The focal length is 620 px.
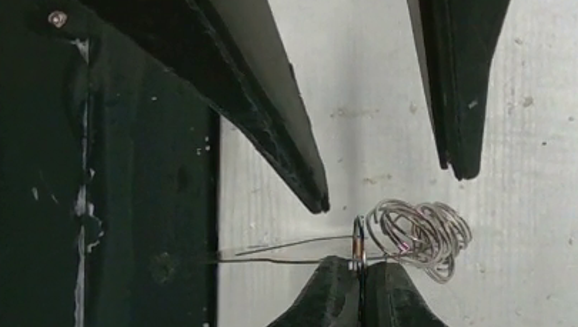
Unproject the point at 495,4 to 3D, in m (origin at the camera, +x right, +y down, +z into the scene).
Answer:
(0.036, -0.028, 0.106)

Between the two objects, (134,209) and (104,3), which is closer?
(104,3)

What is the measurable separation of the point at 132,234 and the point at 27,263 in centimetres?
5.4

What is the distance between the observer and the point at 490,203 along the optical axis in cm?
29.5

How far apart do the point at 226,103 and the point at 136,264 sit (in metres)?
0.214

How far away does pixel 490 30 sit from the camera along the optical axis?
4.37 inches

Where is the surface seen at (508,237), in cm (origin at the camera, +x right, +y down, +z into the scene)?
(10.8, 3.6, 29.3)

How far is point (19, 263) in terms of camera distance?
0.324 m

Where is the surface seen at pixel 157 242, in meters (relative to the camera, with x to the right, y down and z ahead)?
(-0.064, 0.039, 0.316)

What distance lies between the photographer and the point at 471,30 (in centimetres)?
11.0

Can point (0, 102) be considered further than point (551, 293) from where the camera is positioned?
Yes

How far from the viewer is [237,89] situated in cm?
11.9

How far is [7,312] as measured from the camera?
32.3cm

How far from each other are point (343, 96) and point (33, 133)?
15.4 centimetres

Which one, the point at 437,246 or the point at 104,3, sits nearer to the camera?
the point at 104,3

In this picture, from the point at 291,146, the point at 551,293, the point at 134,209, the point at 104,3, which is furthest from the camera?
the point at 134,209

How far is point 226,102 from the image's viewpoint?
12.1cm

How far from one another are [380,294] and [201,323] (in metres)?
0.215

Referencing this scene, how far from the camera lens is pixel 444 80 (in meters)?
0.121

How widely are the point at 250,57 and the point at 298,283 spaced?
0.670 feet

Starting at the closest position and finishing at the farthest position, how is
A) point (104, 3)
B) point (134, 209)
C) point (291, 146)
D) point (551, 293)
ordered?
1. point (104, 3)
2. point (291, 146)
3. point (551, 293)
4. point (134, 209)

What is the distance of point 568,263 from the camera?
0.288m

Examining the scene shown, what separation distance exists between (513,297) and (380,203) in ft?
0.263
